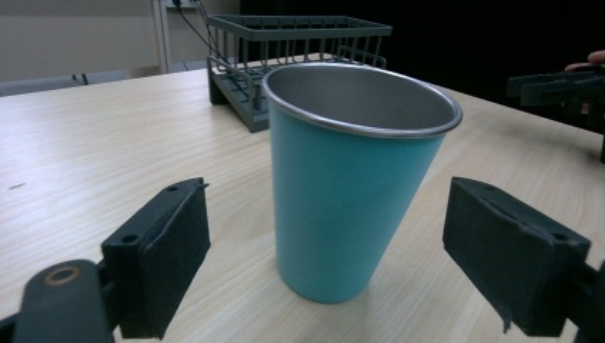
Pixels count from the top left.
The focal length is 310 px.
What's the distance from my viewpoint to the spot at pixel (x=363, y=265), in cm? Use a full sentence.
The photo places the spot at pixel (x=363, y=265) at a depth of 15.4 cm.

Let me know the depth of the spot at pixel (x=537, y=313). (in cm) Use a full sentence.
From where the picture was taken, the spot at pixel (x=537, y=313) is about 6.7 cm away.

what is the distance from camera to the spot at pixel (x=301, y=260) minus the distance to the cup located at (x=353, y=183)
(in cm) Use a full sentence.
The depth of the spot at pixel (x=301, y=260) exceeds that of the cup located at (x=353, y=183) by 3.8 cm.

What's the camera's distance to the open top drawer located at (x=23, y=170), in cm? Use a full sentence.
I can't find the open top drawer in this picture.

